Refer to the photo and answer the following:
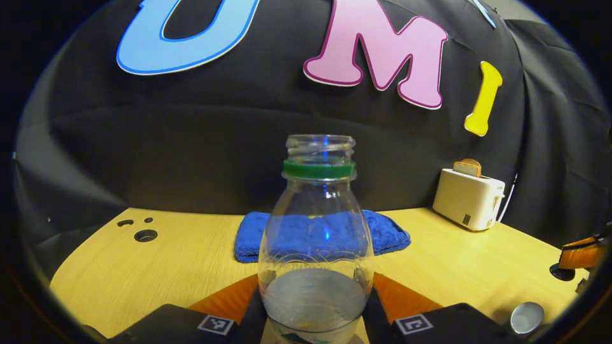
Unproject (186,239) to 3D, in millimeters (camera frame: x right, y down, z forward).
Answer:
(-225, 138, 318)

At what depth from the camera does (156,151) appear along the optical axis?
319mm

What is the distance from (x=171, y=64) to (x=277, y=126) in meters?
0.247

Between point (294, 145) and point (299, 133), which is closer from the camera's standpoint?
point (294, 145)

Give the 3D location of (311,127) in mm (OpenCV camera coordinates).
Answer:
(9, -95, 372)

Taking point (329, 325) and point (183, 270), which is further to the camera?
point (183, 270)

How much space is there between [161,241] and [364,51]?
0.557 meters

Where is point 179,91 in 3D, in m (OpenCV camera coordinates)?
(-0.225, -0.163, 0.284)

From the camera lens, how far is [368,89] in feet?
1.186

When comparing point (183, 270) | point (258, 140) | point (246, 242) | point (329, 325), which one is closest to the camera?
point (329, 325)

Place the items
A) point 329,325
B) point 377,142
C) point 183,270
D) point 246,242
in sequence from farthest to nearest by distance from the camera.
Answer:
point 377,142
point 246,242
point 183,270
point 329,325

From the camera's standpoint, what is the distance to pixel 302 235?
7.8 centimetres

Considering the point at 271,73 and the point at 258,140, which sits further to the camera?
the point at 258,140

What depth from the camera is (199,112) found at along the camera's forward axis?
1.026ft

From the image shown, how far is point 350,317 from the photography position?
7.3cm

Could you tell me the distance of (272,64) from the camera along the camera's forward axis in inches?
12.02

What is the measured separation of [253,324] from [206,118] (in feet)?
1.145

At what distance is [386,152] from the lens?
438mm

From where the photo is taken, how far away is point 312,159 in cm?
8.1

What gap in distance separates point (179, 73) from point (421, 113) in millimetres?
517

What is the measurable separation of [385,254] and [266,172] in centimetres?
29.0

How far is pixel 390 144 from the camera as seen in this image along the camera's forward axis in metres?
0.430

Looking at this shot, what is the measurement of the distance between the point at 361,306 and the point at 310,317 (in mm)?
26
